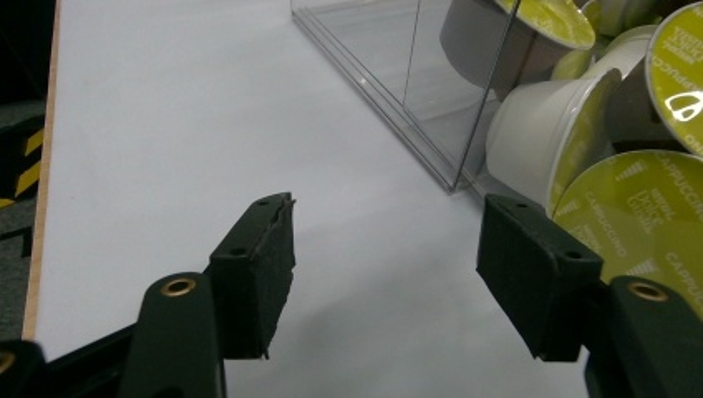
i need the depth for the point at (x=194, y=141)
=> Approx. 0.178 meters.
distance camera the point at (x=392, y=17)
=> Approx. 0.268 meters.
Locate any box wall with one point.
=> (x=430, y=106)
